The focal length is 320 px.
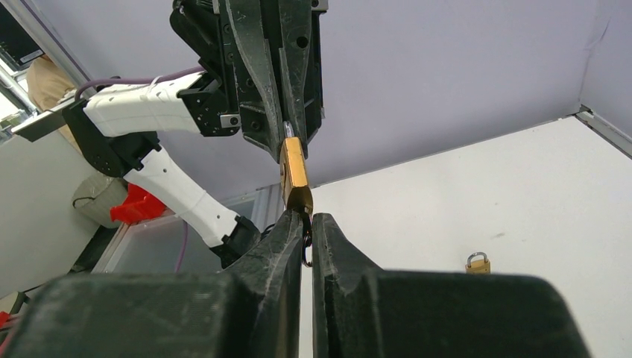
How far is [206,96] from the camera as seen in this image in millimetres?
341

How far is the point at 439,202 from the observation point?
0.664 meters

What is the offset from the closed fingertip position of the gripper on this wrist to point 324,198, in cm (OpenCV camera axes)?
(3.0, 3.3, 65.4)

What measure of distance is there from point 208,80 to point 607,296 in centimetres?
59.4

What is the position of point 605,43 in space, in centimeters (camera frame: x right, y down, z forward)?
(57.2, -26.2, 62.4)

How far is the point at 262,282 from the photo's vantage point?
0.219 ft

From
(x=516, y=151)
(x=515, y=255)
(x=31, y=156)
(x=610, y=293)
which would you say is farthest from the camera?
(x=31, y=156)

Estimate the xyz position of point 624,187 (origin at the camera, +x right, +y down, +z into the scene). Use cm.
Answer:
(53.2, 1.7, 54.3)

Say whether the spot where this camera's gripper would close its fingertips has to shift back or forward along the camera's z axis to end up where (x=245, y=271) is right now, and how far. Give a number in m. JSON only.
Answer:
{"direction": "back", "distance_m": 0.074}

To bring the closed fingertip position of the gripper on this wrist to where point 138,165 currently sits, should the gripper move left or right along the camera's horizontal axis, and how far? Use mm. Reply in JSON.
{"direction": "left", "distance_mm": 265}

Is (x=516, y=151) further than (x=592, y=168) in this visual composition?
Yes

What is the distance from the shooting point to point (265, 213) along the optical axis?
2.710 ft

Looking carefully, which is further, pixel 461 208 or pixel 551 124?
pixel 551 124

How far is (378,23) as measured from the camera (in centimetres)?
63.7

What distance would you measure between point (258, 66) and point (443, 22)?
579 millimetres

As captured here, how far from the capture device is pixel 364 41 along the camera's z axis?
659 millimetres

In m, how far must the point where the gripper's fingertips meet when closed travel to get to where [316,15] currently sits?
0.154

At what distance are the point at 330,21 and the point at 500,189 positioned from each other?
473 millimetres

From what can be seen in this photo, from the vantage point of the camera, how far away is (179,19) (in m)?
0.290

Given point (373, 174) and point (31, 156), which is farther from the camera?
point (31, 156)

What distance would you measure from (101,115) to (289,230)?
1.404 feet

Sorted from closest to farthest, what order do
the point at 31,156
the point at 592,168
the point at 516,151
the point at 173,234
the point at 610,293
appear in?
the point at 610,293 < the point at 592,168 < the point at 516,151 < the point at 173,234 < the point at 31,156

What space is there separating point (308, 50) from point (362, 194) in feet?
1.907

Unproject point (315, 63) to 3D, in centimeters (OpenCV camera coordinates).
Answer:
(0.2, -8.3, 23.3)

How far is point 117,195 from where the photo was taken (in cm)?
244.3

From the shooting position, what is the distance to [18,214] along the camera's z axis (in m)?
2.005

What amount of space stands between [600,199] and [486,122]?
0.975ft
